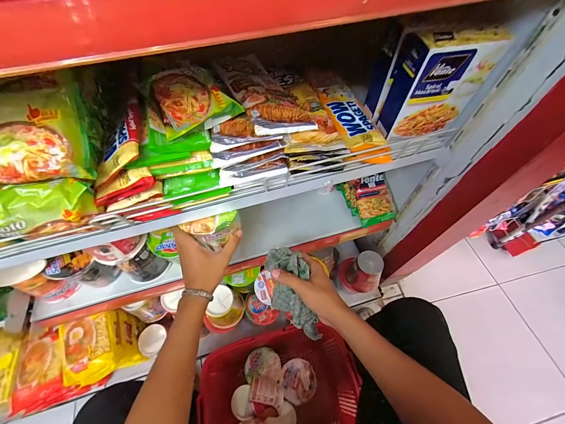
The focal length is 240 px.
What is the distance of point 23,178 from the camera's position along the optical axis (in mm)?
277

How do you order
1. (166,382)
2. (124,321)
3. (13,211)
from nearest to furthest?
(13,211)
(166,382)
(124,321)

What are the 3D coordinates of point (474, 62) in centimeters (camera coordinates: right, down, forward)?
(25.3, -19.7, 31.9)

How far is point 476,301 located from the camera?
41.81 inches

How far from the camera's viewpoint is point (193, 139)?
335mm

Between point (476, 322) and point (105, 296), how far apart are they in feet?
4.619

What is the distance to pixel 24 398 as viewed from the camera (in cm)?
52.7

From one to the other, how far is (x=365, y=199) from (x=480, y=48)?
375 millimetres

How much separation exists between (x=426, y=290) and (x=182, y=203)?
1.246 meters

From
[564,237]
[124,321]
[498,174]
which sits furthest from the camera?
[564,237]

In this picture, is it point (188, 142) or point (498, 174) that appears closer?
point (188, 142)

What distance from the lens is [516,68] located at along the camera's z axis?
312 millimetres

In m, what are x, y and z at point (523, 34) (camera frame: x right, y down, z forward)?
(0.290, -0.213, 0.292)

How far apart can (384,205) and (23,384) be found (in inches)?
36.94

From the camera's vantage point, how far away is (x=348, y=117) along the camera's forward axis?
428mm

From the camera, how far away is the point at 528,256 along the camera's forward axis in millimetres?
1069

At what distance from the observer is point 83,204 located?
301 mm

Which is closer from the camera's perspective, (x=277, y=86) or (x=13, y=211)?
(x=13, y=211)

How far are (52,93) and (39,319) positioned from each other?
1.700ft

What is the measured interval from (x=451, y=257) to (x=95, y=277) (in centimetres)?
128.7

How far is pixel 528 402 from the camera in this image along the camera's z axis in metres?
0.995

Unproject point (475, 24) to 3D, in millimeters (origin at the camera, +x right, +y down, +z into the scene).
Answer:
(242, -235, 304)
